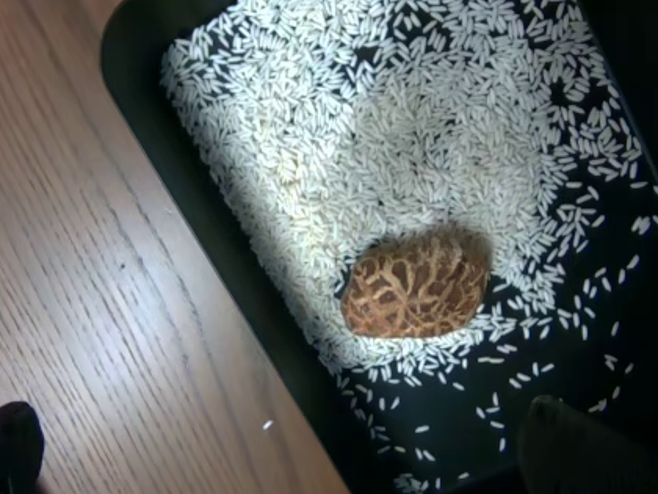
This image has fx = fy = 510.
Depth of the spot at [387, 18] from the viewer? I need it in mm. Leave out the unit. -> 213
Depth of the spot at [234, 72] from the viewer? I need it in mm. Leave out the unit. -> 215
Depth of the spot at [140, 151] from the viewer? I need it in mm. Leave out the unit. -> 222
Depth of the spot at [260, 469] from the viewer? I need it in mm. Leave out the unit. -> 256
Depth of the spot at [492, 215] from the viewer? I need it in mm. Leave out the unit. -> 229
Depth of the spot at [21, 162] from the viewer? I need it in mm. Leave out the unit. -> 222
